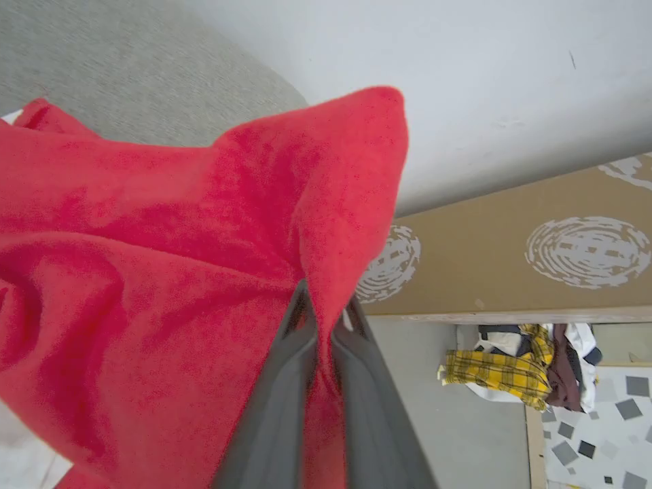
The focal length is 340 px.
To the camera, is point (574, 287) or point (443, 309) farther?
point (443, 309)

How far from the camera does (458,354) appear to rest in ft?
3.569

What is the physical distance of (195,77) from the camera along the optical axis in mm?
279

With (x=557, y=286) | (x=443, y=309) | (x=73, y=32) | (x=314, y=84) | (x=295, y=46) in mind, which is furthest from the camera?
(x=443, y=309)

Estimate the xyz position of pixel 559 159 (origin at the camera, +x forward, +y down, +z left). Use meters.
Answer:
(0.673, -0.171, -0.472)

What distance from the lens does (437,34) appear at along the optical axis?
1.369 ft

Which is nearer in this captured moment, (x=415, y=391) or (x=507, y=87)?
(x=507, y=87)

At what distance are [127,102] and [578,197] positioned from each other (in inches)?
27.21

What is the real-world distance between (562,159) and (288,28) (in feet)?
1.946

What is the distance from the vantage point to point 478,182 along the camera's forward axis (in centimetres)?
77.1

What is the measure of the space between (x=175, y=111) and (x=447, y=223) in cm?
62.4

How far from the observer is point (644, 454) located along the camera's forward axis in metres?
1.190

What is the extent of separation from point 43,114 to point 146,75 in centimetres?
8.7

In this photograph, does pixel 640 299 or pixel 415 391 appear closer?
pixel 640 299

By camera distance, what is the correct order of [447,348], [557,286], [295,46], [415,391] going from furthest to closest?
[447,348] → [415,391] → [557,286] → [295,46]

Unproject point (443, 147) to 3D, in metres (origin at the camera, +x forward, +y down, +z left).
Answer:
(0.646, -0.187, -0.226)

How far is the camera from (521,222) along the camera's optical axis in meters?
0.654

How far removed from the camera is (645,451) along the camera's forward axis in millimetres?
1190

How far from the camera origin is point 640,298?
0.483m

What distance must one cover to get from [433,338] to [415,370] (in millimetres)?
144

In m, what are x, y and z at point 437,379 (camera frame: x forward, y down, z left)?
(1.105, 0.444, -0.364)

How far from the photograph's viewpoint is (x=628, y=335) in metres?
1.354

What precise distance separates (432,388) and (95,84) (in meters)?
1.148
